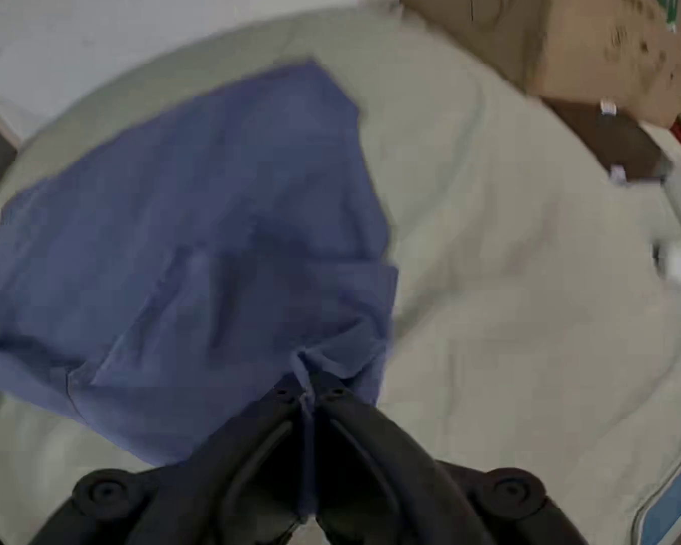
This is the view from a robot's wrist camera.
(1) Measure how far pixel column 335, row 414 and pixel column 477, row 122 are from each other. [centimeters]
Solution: I'd say 30.8 centimeters.
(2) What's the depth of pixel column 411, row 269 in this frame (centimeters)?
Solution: Somewhere near 18.8 centimeters.
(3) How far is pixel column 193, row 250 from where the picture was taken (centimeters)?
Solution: The depth is 20.3 centimeters.
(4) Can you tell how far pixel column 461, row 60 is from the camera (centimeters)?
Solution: I'd say 33.7 centimeters.
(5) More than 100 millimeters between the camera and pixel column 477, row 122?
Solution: Yes
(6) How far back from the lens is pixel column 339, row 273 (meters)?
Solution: Estimated at 0.180 meters.
